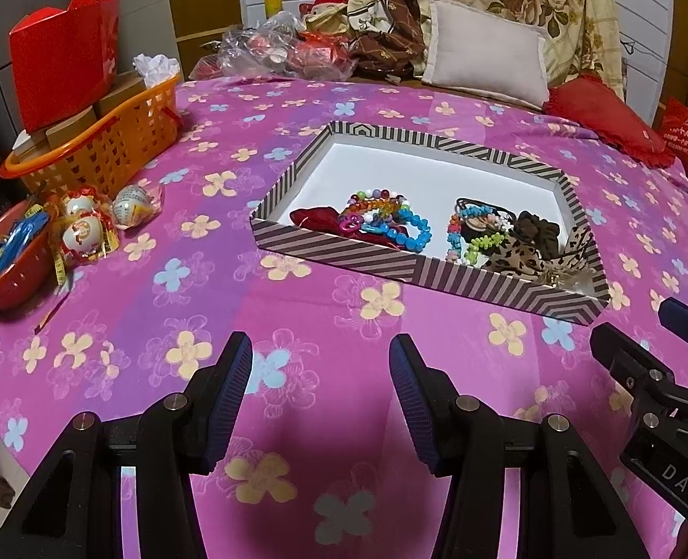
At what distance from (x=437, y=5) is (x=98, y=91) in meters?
1.008

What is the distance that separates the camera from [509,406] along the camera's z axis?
19.5 cm

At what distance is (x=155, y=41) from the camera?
968 mm

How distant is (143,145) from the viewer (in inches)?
15.89

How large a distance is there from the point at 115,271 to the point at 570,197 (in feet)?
1.714

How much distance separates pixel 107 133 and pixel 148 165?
0.113 meters

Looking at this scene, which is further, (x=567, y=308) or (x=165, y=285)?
(x=165, y=285)

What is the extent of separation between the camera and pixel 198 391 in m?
0.081

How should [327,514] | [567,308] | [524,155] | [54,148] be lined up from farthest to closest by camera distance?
[524,155], [54,148], [567,308], [327,514]

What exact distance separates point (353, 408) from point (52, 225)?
35.4 cm

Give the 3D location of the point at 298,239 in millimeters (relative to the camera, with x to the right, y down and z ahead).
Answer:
(-37, -33, 267)

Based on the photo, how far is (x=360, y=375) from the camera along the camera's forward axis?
0.216 m

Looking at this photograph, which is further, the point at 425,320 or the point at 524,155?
the point at 524,155

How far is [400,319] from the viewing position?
0.810 feet

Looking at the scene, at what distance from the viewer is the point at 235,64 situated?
0.679 metres

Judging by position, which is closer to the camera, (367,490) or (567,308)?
(367,490)

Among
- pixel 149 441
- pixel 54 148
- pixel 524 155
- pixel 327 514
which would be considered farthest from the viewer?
pixel 524 155

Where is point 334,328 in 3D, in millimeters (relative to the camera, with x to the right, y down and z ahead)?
(-7, 36, 241)

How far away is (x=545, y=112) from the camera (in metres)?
0.716

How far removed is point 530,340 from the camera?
230 millimetres

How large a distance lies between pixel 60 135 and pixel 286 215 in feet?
1.031

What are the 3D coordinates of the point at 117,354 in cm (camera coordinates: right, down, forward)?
(-18.5, 6.5, 21.5)

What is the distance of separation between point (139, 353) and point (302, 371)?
5.31 inches
